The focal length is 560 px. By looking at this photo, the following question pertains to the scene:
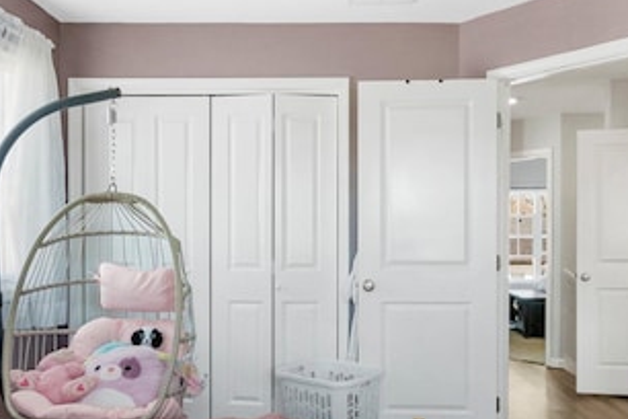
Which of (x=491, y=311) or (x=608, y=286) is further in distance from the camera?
(x=608, y=286)

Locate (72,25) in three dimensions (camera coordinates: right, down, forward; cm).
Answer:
(-148, -113, 371)

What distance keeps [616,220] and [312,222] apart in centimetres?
262

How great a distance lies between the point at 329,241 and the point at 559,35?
1.71 meters

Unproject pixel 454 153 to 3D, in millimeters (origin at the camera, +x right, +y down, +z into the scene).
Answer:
(824, -317, 3253)

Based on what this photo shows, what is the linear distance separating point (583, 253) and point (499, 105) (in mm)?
1876

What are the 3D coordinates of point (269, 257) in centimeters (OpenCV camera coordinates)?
(-26, 30, 344)

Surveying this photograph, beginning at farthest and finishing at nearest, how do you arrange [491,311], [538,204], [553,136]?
[538,204] > [553,136] > [491,311]

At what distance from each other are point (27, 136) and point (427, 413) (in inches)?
105

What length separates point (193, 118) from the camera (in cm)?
355

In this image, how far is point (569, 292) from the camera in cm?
517

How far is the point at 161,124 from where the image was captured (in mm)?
3563

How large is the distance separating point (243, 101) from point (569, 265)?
11.7 ft

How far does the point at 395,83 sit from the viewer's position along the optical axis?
3324mm

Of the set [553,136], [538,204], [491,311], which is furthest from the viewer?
[538,204]

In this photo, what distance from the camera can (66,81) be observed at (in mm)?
3686

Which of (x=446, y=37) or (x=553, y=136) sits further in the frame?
(x=553, y=136)

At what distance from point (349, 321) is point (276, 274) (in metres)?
0.53

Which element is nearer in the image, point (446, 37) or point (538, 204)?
point (446, 37)

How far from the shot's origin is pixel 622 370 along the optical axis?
4.23m

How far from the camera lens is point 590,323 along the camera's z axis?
14.2ft

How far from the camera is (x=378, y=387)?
282cm

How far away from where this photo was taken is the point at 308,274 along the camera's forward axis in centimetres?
343
